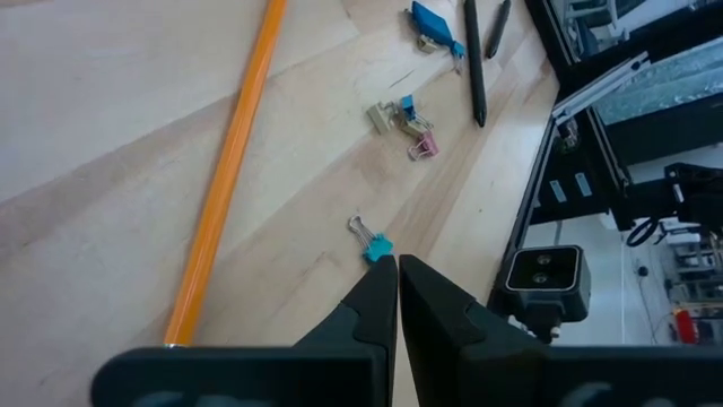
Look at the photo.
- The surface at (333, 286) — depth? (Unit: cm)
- 15.6 centimetres
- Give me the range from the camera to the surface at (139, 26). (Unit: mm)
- 121 millimetres
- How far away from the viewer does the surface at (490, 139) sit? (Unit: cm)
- 31.3 centimetres
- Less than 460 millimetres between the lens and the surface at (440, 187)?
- yep
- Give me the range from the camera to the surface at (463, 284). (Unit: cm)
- 23.0 centimetres
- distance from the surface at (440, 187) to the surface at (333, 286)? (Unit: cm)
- 11.1 centimetres
